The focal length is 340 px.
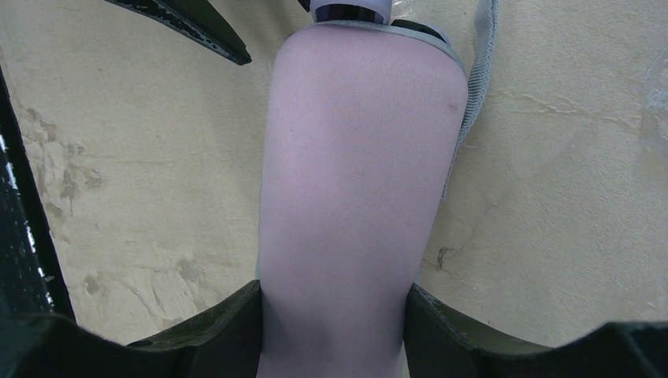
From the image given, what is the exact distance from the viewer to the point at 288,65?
11.1 centimetres

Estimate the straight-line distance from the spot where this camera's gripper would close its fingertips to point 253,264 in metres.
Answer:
0.071

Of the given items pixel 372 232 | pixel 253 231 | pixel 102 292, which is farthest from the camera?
pixel 102 292

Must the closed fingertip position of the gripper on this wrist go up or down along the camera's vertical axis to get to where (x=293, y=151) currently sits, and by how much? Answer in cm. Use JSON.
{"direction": "up", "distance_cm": 5.0}

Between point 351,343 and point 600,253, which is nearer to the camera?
point 351,343

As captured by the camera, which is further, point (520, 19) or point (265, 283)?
point (520, 19)

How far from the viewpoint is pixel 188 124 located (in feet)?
0.645

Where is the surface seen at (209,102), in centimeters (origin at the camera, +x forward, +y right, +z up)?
(19.2, -7.4, 5.1)

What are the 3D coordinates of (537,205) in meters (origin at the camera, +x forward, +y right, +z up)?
(0.157, 0.091, -0.005)

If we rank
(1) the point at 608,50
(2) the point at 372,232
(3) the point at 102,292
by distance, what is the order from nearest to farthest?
1. (2) the point at 372,232
2. (1) the point at 608,50
3. (3) the point at 102,292

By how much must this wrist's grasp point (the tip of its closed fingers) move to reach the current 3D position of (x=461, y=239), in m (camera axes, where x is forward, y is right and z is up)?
(0.021, 0.062, 0.014)

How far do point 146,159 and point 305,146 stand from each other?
0.142 metres

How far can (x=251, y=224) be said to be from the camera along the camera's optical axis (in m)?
0.195

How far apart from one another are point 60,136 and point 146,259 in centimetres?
9.9

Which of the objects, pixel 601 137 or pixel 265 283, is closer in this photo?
pixel 265 283

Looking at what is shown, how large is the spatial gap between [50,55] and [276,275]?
0.220 metres

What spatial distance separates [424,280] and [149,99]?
187mm

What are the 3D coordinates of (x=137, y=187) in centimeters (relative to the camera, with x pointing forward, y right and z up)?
(21.2, -12.6, 0.4)

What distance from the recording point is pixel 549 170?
154 millimetres

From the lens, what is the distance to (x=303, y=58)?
109 millimetres

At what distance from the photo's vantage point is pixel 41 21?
0.213 metres

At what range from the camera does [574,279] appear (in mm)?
157

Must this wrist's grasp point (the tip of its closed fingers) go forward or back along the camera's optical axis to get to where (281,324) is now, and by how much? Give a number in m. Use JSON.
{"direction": "back", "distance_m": 0.022}

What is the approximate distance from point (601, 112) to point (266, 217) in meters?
0.148

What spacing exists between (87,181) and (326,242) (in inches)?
7.59

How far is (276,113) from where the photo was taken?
116 mm

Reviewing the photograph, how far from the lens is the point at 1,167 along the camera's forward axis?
0.766 ft
